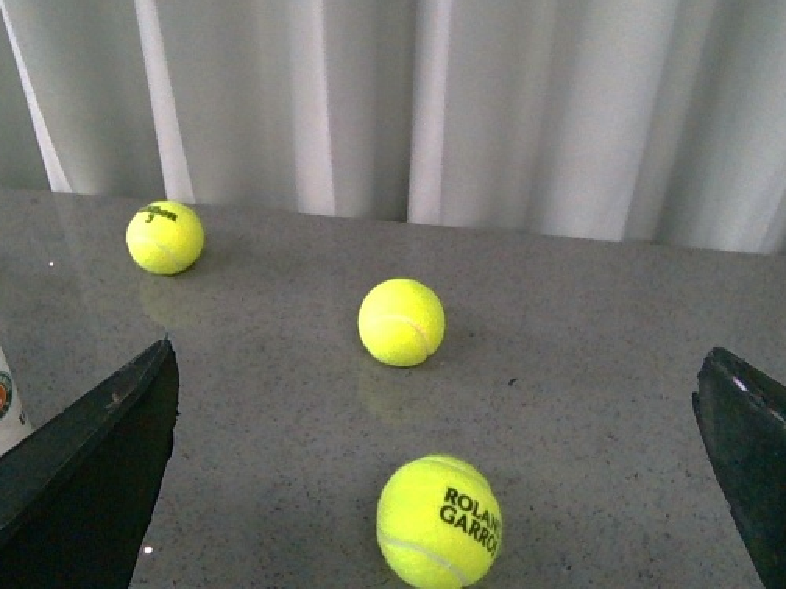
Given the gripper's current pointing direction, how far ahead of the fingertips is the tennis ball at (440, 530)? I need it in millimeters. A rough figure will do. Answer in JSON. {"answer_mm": 112}
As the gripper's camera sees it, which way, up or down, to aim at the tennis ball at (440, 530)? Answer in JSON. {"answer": "down"}
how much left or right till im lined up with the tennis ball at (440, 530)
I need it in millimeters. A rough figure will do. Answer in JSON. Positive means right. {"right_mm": 23}
